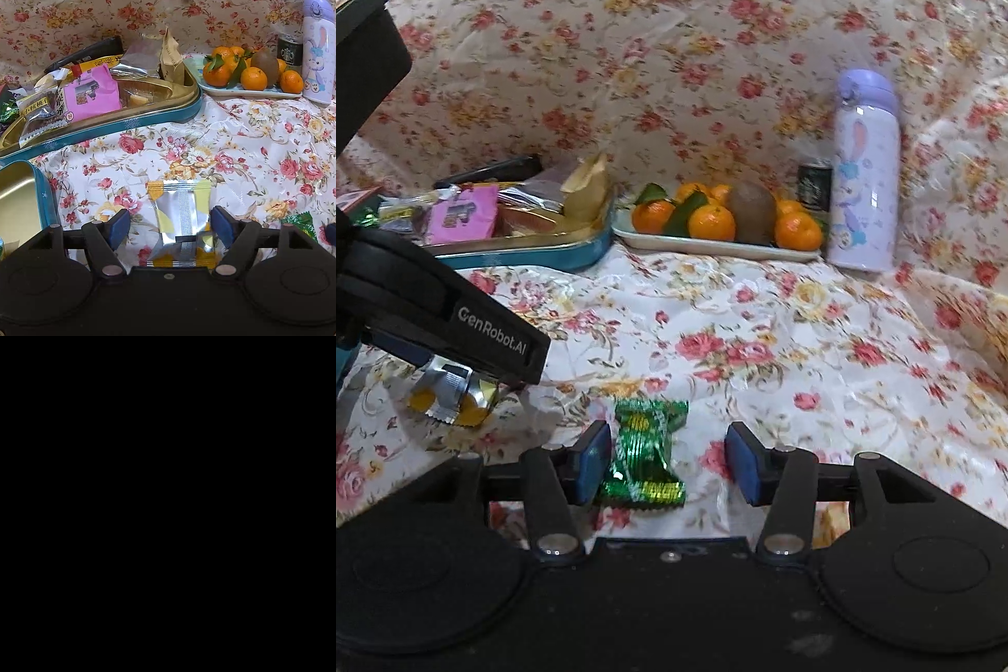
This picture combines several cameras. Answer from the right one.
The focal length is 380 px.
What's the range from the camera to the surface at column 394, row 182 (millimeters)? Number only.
394
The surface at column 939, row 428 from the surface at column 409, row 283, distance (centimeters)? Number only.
23.5
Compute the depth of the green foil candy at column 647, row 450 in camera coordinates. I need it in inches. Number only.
5.8
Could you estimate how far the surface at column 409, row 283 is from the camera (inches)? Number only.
3.2
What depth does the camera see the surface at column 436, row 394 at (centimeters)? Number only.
17.4
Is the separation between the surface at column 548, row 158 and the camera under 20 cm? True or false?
False.
